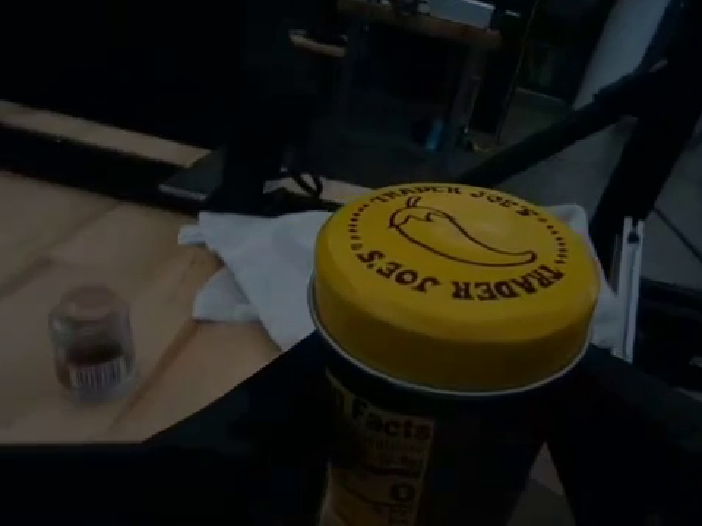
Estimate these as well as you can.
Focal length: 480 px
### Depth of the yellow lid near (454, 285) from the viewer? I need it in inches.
The range from the camera to the yellow lid near (454, 285) is 2.6 in.

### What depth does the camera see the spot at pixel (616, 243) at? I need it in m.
The distance from the camera to the spot at pixel (616, 243) is 0.420 m.

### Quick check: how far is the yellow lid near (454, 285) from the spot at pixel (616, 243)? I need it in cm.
The 3D distance between the yellow lid near (454, 285) and the spot at pixel (616, 243) comes to 42.3 cm.

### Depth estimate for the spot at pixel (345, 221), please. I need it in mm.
The spot at pixel (345, 221) has a depth from the camera of 80 mm.

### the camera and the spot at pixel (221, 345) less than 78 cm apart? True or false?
True

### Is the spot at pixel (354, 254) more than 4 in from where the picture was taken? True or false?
False

